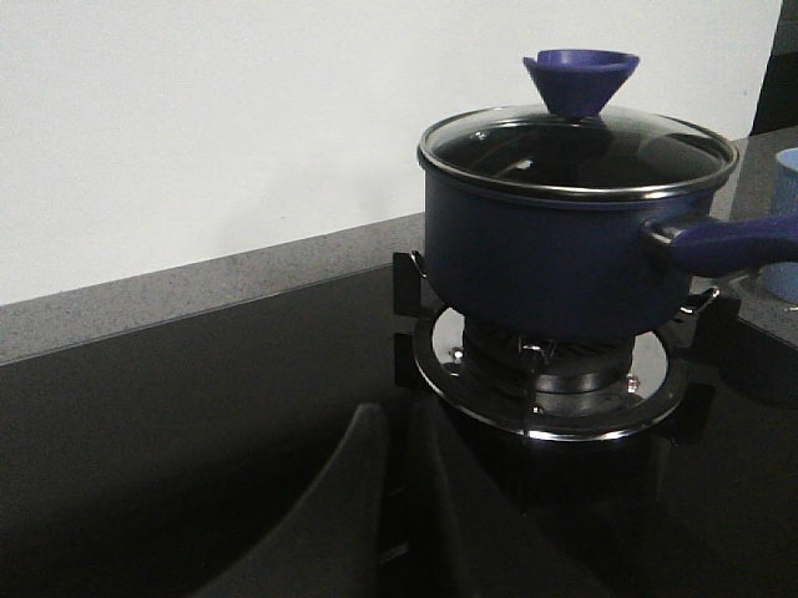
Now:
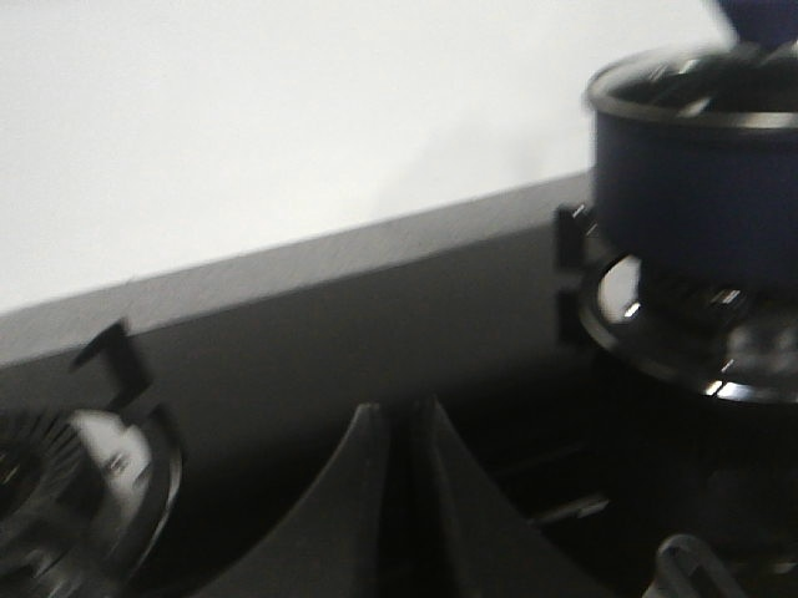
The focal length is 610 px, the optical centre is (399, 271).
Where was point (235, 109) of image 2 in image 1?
[60, 135]
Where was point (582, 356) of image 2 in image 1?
[414, 400]
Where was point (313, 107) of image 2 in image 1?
[151, 138]
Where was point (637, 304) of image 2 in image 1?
[464, 348]
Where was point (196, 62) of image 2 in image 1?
[15, 85]
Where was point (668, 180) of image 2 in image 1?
[484, 242]
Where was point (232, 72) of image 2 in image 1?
[58, 97]
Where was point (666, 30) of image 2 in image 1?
[499, 87]
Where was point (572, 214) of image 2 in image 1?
[409, 261]
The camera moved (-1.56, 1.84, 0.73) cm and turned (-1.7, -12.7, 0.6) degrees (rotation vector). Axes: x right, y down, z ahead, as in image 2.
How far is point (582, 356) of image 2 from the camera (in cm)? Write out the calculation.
In image 1: (414, 400)
Lens distortion: small
Without the rotation = (414, 400) rotated by (1.7, 12.7, -0.6) degrees = (553, 384)
Parallax in x = 553 - 582 = -29 px
Pixels from centre = 553 - 399 = 154 px
Depth = (focal length × move right - pixels from centre × move ahead) / parallax = (610 × (-1.56) - 154 × 0.73) / (-29) = (-951.6 - 112.42) / (-29) = -1064.02 / (-29) = 36.7 cm
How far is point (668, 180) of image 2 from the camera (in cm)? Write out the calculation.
In image 1: (484, 242)
Lens distortion: small
Without the rotation = (484, 242) rotated by (1.7, 12.7, -0.6) degrees = (629, 220)
Parallax in y = 220 - 180 = 40 px
Pixels from centre = 220 - 271 = -51 px
Depth = (focal length × move down - pixels from centre × move ahead) / parallax = (610 × 1.84 - (-51) × 0.73) / 40 = (1122.4 - (-37.23)) / 40 = 1159.63 / 40 = 29.0 cm
